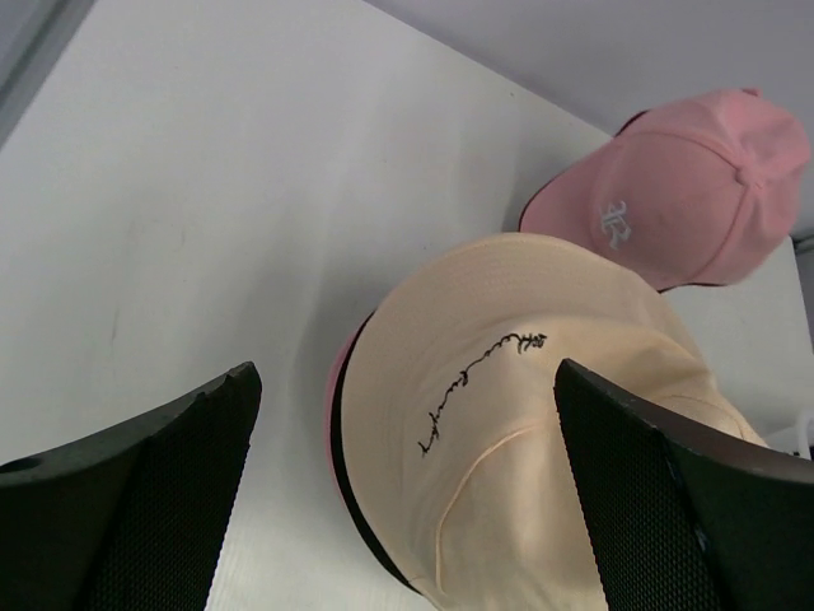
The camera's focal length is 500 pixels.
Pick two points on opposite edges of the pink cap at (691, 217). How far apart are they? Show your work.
Real size ≈ 17.7 cm
Edge pixels: (624, 128), (738, 280)
Size in the image = sqrt((738 - 624)^2 + (280 - 128)^2) = 190 px
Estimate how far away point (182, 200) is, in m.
0.450
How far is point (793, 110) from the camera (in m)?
0.693
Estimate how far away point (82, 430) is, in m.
0.365
